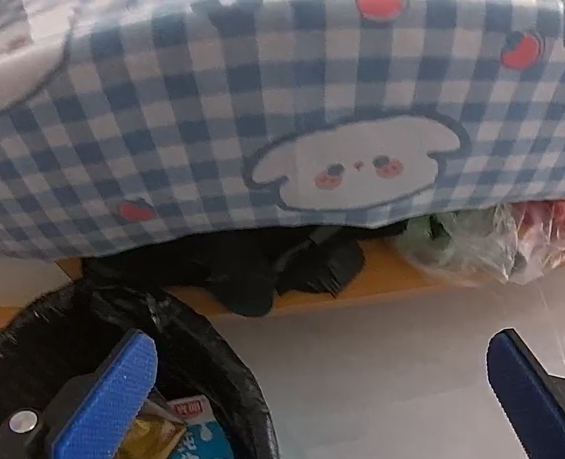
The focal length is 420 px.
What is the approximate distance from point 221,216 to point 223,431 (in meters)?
0.241

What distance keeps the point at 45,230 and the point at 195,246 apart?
0.169 meters

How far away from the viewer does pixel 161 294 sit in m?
0.304

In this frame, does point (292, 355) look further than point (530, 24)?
Yes

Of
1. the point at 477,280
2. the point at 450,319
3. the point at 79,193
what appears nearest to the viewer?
the point at 79,193

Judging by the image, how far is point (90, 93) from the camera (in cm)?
17.7

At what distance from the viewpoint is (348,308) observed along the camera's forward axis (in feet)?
1.851

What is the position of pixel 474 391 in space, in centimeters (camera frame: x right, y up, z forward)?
(24.8, -21.8, 47.8)

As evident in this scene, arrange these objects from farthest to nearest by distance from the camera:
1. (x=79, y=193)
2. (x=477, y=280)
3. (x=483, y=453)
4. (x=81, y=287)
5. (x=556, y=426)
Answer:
(x=483, y=453)
(x=477, y=280)
(x=81, y=287)
(x=79, y=193)
(x=556, y=426)

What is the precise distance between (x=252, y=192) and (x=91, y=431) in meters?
0.186

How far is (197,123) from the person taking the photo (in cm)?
20.1

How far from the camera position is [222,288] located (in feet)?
1.286

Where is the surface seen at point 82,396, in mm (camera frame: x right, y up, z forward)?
(-44, -36, 78)

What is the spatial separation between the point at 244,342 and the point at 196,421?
17.3 cm

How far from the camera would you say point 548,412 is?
0.067 meters

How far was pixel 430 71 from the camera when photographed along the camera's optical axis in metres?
0.181

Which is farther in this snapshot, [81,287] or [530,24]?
[81,287]

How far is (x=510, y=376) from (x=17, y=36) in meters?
0.258

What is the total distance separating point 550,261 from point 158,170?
38.4cm

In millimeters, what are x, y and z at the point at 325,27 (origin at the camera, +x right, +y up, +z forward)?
(17, 86, 162)

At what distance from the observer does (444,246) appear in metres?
0.368

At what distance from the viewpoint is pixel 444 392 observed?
0.484 meters

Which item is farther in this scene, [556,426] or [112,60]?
[112,60]
